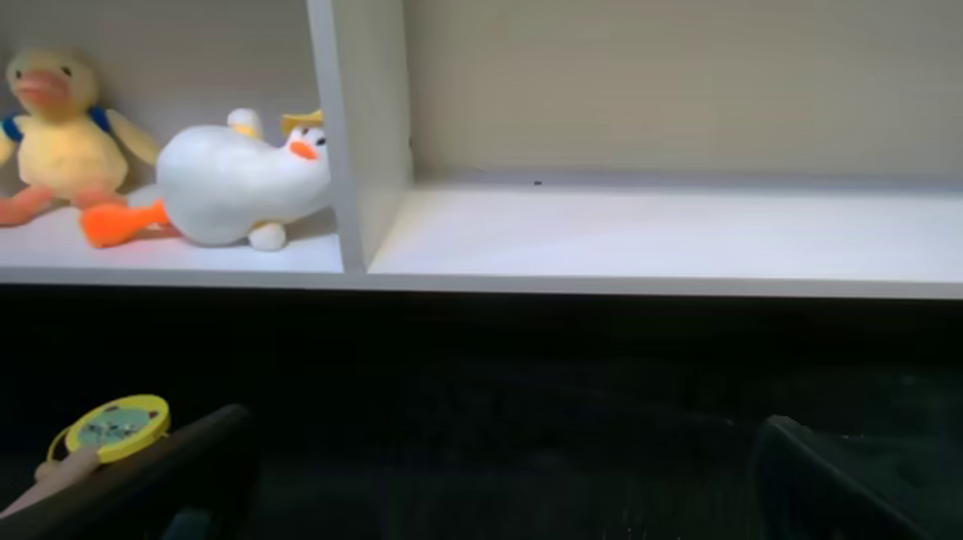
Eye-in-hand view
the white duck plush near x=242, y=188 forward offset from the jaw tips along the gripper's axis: 20.8 centimetres
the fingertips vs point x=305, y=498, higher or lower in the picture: higher
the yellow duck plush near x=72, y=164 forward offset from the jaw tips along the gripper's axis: 26.9 centimetres
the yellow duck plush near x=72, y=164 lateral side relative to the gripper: left
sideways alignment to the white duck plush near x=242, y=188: 15.7 centimetres to the left
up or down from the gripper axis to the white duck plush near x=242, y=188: down
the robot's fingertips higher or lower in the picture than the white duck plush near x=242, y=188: lower
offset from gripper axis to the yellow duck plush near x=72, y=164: 30.7 centimetres to the left, 3.8 centimetres down
